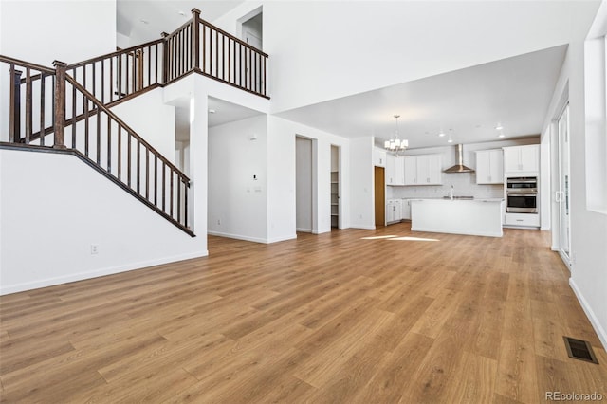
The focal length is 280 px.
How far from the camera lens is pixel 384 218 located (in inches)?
358

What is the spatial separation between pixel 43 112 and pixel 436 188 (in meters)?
10.4

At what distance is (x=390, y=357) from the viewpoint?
1798mm

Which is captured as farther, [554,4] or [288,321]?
[554,4]

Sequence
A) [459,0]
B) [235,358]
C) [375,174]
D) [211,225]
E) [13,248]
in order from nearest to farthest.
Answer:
[235,358]
[13,248]
[459,0]
[211,225]
[375,174]

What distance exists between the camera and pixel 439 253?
4930mm

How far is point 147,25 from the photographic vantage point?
736 cm

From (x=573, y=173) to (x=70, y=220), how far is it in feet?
18.5

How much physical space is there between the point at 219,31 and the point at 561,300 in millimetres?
6193

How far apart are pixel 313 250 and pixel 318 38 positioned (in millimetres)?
3976

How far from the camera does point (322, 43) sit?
5281mm

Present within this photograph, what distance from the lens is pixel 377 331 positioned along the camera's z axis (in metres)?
2.14

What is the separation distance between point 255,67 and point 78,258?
471cm

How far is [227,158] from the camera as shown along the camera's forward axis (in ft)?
22.6

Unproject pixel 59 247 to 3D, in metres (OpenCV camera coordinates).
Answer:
(-2.85, 0.54, 3.32)

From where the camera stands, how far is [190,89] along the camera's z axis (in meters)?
4.85

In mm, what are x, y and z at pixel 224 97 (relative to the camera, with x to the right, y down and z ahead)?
(-1459, -1931, 5242)

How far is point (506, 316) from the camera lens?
2406mm

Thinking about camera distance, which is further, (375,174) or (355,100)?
(375,174)

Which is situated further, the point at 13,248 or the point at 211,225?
the point at 211,225

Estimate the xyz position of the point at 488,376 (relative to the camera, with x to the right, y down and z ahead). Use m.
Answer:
(1.04, 0.98, 1.60)

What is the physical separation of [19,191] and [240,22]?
6.07m

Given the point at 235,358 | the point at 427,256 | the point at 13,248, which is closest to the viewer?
the point at 235,358
